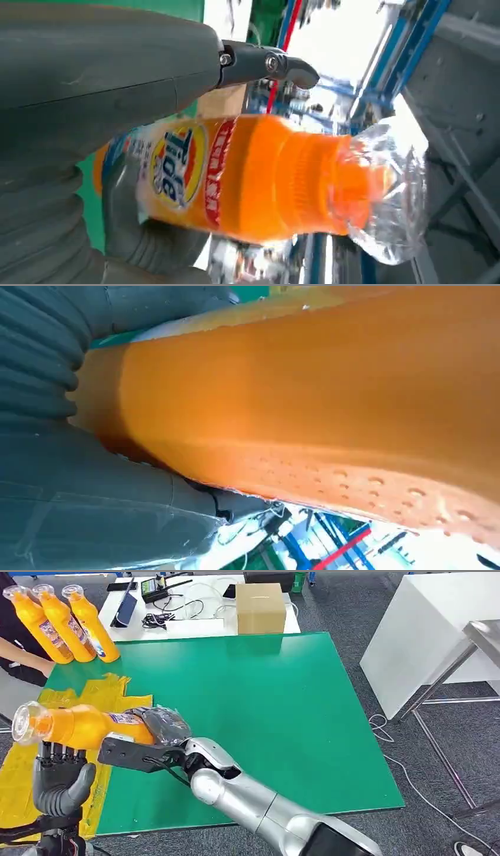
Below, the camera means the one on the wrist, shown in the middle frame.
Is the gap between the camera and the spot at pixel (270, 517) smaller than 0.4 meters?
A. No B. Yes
A
